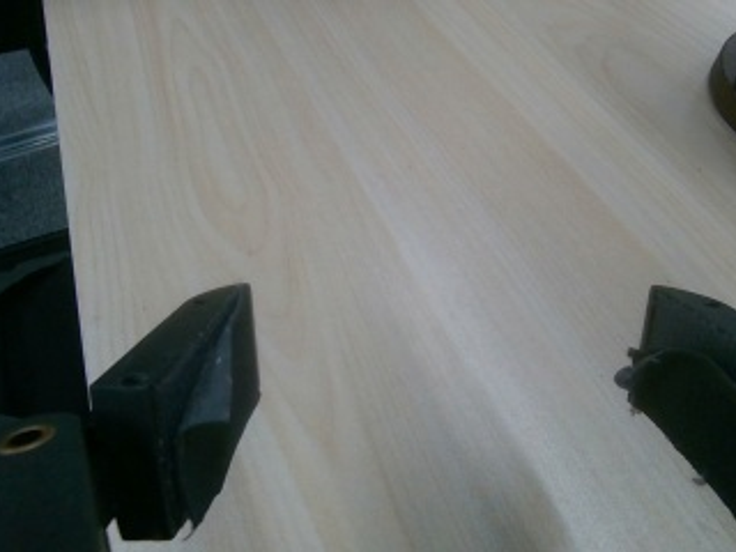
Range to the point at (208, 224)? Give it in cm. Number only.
19.2
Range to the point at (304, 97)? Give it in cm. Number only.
23.3
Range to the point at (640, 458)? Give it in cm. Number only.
13.3
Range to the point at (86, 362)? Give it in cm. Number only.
16.2
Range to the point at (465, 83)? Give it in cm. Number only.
23.2
